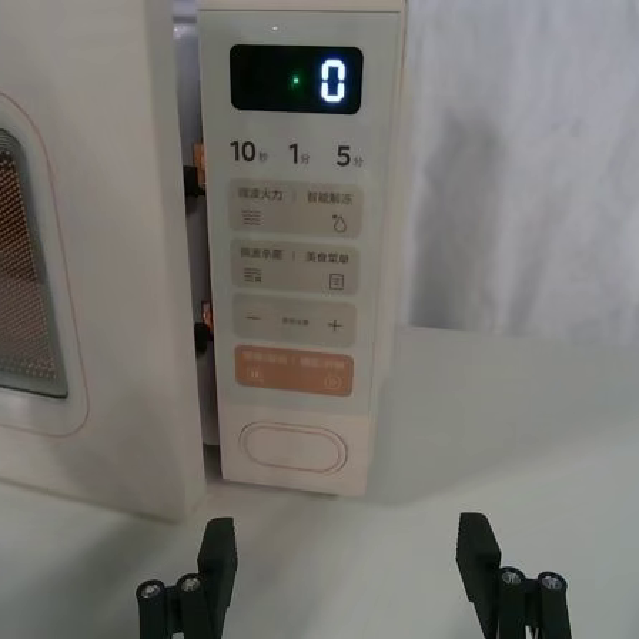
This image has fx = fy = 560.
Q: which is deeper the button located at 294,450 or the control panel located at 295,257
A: button
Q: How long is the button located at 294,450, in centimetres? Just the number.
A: 5.7
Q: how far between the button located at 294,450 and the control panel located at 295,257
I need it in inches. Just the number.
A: 4.1
